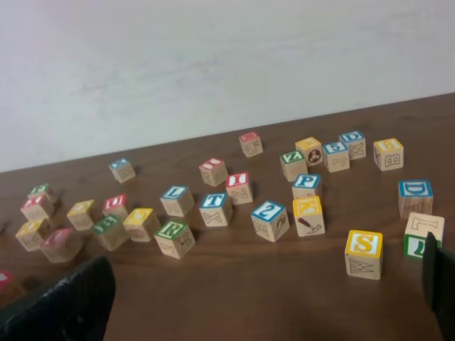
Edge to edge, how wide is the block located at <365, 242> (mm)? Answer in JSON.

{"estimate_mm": 31}

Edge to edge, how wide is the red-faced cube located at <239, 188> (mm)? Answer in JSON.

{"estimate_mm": 32}

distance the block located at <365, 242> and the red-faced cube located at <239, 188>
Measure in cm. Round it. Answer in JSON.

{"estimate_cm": 18}

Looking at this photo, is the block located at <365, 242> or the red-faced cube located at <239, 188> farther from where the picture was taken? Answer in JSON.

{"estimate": "red-faced cube"}

